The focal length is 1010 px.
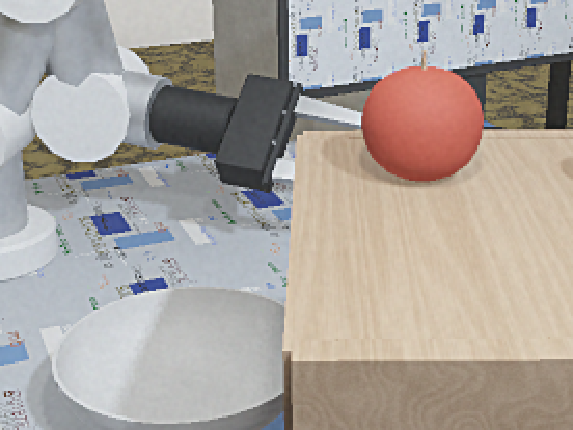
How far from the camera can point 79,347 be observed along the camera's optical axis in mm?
776

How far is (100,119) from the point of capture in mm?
955

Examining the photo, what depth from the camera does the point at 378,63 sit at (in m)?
1.130

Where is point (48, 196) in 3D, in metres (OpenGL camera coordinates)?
(-0.270, 0.022, -1.162)

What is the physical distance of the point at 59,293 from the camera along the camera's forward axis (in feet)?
3.097

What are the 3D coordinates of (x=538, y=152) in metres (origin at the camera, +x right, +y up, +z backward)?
(0.144, 0.036, -0.568)

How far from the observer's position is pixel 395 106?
1.641 ft

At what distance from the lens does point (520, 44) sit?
3.954ft

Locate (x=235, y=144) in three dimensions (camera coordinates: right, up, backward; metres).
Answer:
(-0.047, 0.066, -0.934)

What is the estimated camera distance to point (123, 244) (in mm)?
1041

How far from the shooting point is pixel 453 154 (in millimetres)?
503

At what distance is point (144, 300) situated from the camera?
2.692ft
